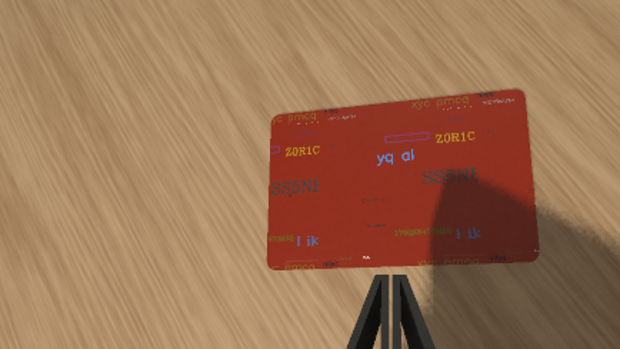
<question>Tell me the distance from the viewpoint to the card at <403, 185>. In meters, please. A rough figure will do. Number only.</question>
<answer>0.16</answer>
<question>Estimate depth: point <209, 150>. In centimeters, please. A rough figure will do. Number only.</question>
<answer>19</answer>
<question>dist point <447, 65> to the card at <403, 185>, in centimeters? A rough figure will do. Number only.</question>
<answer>4</answer>
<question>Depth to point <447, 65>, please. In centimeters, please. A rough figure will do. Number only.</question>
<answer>17</answer>
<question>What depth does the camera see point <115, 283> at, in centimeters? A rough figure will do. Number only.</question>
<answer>19</answer>
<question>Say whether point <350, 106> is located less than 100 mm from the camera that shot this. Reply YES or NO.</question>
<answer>NO</answer>
